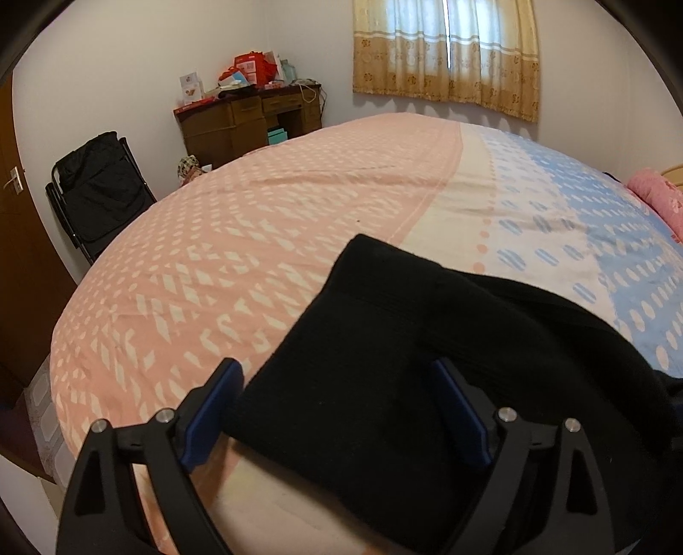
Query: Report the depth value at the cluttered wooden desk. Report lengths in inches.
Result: Approximately 54.2 in.
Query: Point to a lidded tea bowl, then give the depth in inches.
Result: I can't find the lidded tea bowl in this picture.
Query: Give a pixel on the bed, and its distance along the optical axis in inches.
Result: (256, 235), 8.1 in
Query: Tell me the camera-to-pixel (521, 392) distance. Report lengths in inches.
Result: Roughly 3.7 in from the viewpoint.
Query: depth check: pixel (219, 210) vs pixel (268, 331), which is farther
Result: Pixel (219, 210), I'd say.
